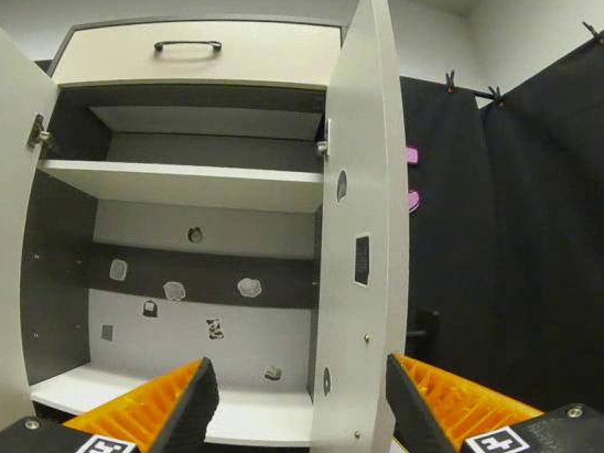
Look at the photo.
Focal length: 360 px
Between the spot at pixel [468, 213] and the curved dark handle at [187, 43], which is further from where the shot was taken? The spot at pixel [468, 213].
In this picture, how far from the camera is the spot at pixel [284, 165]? 78.7 centimeters.
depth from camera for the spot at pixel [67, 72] 48.5 centimeters.
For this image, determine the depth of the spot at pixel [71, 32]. 50.3 centimeters.
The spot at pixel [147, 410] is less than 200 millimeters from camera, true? Yes.
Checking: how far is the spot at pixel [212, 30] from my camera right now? 52.7 centimeters.
